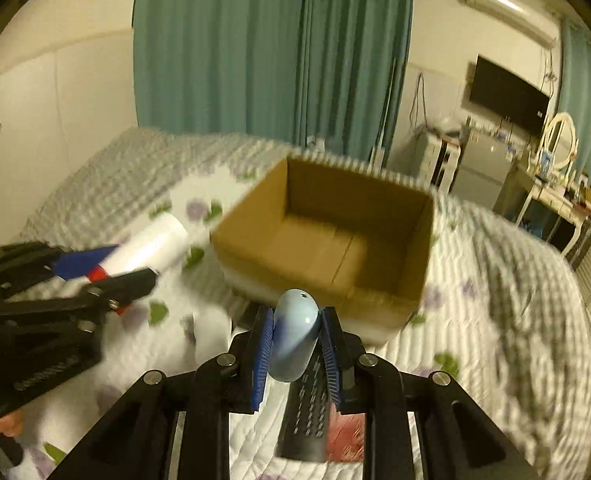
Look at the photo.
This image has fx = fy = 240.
Question: Tell me how far into the scene the blue case at [293, 333] sits, measured from the camera.
Answer: 0.104m

Question: Tell me how far into the scene the remote at [309, 412] sits, measured from the camera.
Answer: 0.196m

Question: Tell me how far into the scene pixel [386, 367] sits, measured from the camera.
Answer: 0.070m

Question: Tell me how far into the scene pixel [442, 129] sits, measured from the camera.
Answer: 1.339m

Question: Tell me how far into the scene pixel [217, 129] sits, measured from the camera.
Answer: 1.284m

Question: Tell me how far into the scene pixel [167, 175] sits, measured from the camera.
Answer: 0.433m

